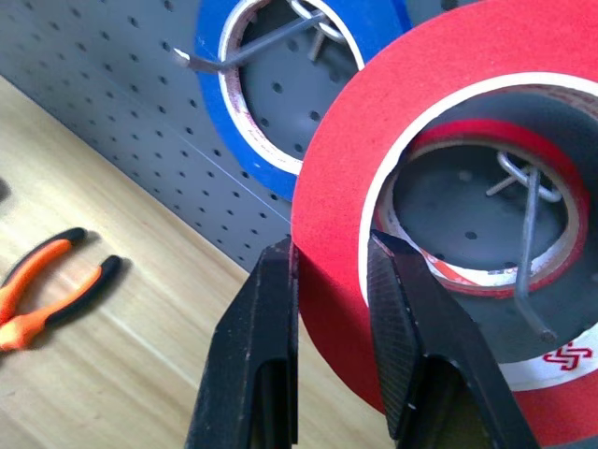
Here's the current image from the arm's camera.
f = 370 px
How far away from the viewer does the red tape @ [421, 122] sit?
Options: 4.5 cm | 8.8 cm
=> 8.8 cm
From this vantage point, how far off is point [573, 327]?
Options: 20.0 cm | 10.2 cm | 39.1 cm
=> 10.2 cm
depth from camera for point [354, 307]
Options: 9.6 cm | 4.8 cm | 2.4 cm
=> 9.6 cm
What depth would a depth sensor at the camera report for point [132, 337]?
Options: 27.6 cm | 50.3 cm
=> 27.6 cm
